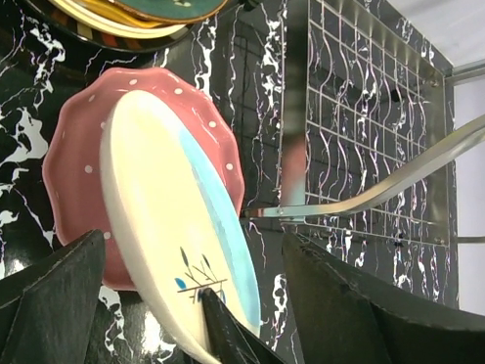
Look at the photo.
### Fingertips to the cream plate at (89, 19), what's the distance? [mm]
~211 mm

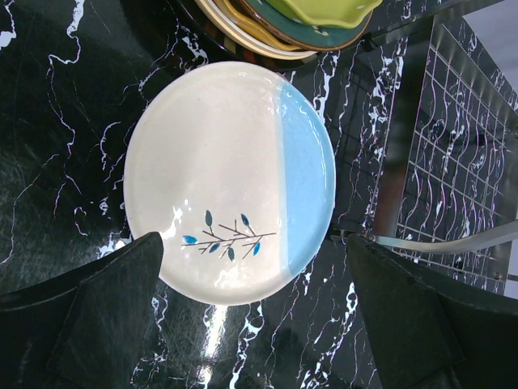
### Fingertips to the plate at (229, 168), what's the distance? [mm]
~132 mm

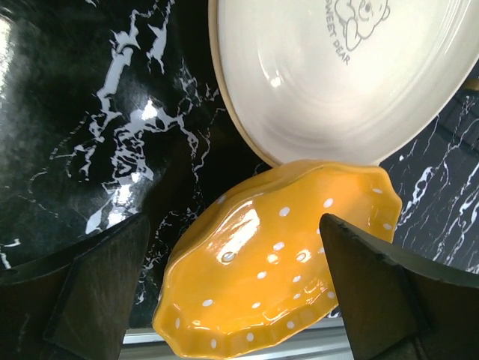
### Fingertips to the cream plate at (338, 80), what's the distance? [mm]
~117 mm

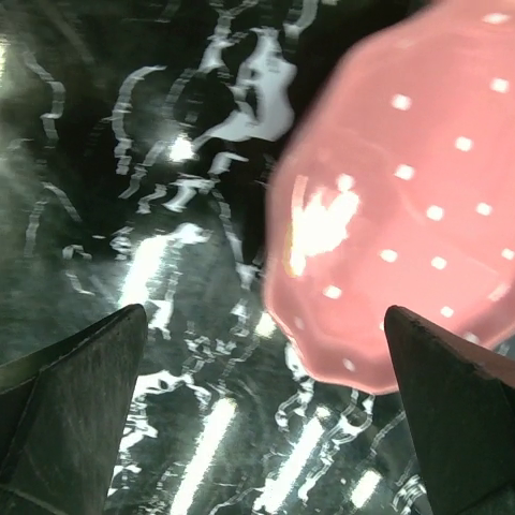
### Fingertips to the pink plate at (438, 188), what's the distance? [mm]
~111 mm

